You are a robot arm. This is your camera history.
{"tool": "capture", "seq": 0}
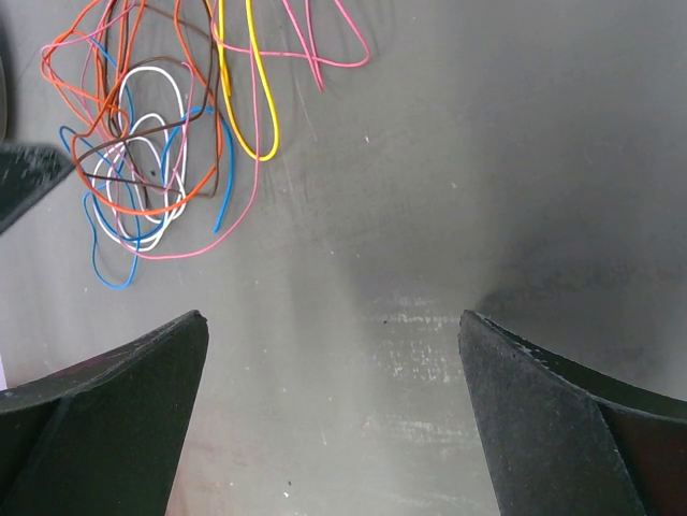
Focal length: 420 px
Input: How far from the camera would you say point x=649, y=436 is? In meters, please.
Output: 0.06m
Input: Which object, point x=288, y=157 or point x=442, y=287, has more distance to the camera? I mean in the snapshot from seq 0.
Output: point x=288, y=157
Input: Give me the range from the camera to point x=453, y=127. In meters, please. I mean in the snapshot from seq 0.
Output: 0.15m
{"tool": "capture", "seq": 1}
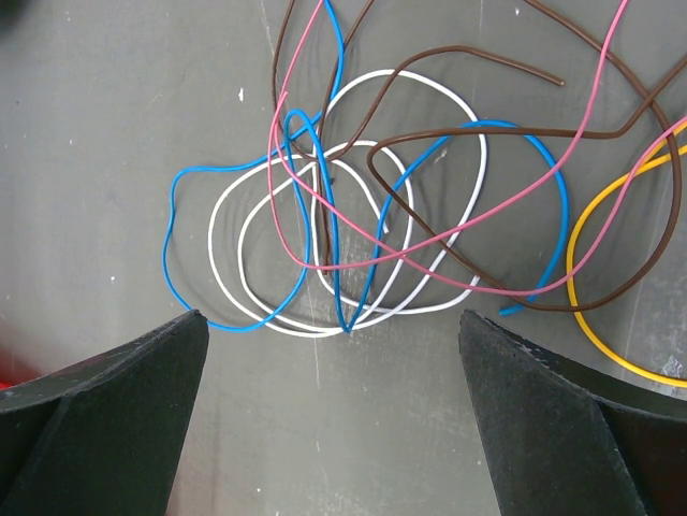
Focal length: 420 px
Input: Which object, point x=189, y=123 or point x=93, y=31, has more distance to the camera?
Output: point x=93, y=31
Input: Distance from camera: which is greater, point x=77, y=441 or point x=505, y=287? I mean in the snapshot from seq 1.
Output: point x=505, y=287
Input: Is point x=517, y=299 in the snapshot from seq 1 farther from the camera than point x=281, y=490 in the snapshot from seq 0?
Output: no
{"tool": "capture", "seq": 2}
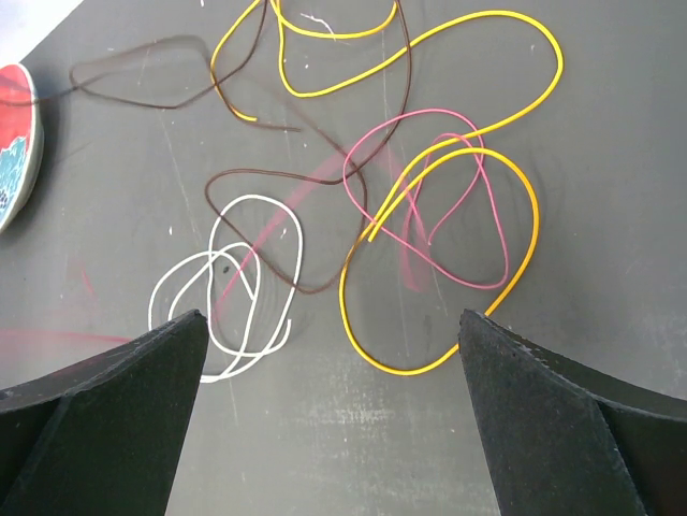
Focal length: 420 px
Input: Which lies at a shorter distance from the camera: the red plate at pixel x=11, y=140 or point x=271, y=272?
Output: point x=271, y=272
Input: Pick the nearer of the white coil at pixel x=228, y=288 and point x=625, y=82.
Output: point x=625, y=82
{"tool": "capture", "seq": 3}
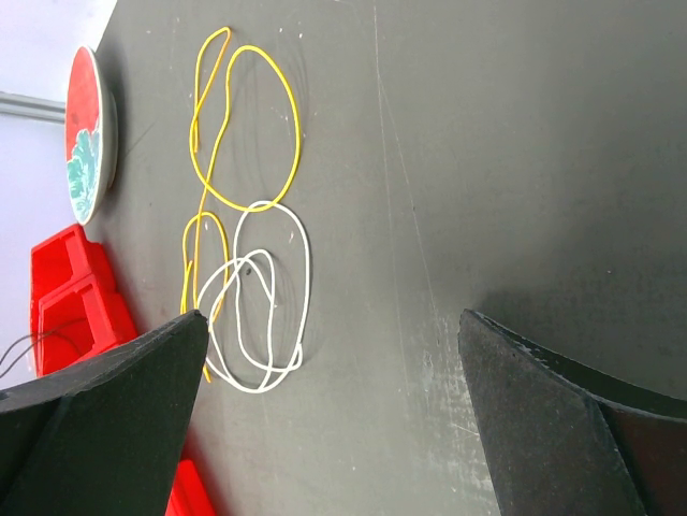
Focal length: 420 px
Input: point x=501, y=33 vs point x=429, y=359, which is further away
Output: point x=429, y=359
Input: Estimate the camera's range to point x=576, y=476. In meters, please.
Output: 0.08m
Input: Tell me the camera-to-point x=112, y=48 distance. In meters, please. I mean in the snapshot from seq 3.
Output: 0.51m
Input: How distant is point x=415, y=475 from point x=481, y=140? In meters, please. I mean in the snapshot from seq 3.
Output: 0.13m
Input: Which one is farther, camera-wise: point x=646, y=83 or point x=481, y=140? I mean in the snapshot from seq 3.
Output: point x=481, y=140
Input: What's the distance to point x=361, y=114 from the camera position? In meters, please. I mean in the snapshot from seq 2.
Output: 0.24m
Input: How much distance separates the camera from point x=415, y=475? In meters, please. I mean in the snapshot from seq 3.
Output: 0.17m
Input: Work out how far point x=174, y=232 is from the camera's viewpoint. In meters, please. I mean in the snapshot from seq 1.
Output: 0.25m
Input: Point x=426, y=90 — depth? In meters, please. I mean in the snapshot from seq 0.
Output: 0.15m
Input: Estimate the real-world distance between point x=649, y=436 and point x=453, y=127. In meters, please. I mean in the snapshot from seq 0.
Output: 0.12m
